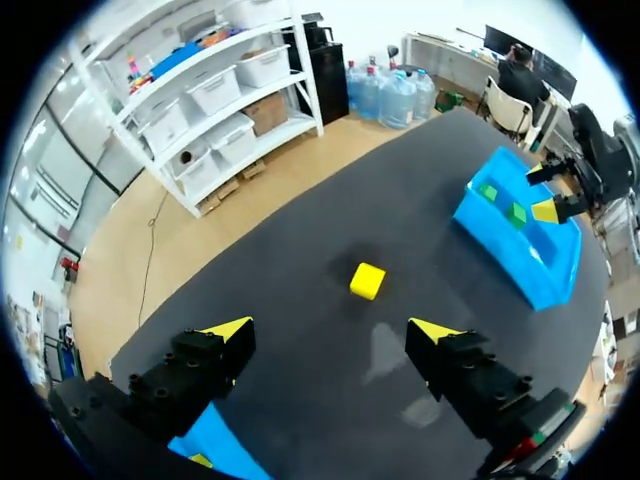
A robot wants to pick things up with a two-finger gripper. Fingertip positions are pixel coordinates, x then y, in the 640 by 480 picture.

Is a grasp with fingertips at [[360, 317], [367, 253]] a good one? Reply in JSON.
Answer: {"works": true}

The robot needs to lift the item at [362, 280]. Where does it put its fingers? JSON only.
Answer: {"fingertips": [[347, 275], [386, 292]]}

